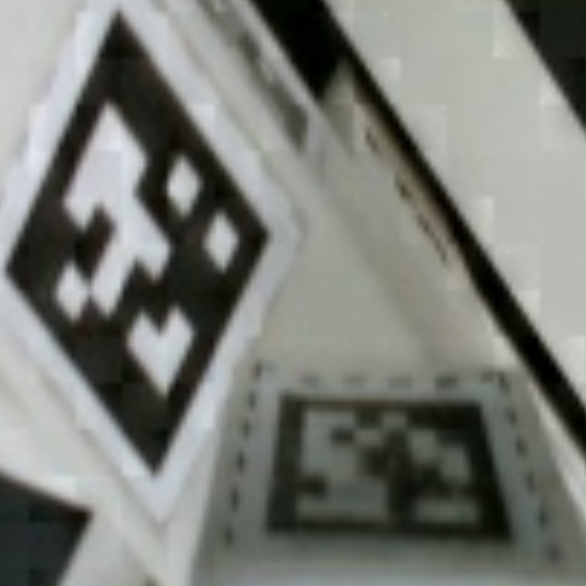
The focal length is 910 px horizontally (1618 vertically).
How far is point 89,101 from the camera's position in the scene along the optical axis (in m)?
0.094

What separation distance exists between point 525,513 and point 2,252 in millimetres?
56

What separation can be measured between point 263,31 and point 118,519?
1.63 inches

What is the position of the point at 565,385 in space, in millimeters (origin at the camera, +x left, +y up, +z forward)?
(-56, -11, 186)

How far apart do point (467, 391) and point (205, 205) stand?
0.029 meters

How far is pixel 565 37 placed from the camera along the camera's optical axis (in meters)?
0.184

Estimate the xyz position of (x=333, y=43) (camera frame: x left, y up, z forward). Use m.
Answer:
(-0.008, 0.028, 0.184)

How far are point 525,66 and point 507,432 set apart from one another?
8.7cm

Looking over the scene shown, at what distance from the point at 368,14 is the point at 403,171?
21 mm

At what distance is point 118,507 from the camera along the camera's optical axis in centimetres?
9.9

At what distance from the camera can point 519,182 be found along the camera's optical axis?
160 mm

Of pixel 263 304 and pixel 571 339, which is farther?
pixel 571 339

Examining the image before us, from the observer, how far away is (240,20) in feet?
0.363

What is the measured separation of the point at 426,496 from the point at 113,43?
0.043 metres

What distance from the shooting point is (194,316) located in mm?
97

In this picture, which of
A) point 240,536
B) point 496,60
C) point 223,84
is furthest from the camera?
point 496,60

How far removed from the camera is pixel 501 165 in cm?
16.0

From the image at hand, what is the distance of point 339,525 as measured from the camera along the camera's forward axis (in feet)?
0.221

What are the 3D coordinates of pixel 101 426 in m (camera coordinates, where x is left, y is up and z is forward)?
(0.020, -0.008, 0.098)

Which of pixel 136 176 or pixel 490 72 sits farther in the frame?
pixel 490 72

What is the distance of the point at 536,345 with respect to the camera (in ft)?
0.598

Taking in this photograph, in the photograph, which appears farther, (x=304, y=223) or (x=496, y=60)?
(x=496, y=60)

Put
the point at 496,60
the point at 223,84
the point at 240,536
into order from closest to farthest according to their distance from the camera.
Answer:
1. the point at 240,536
2. the point at 223,84
3. the point at 496,60
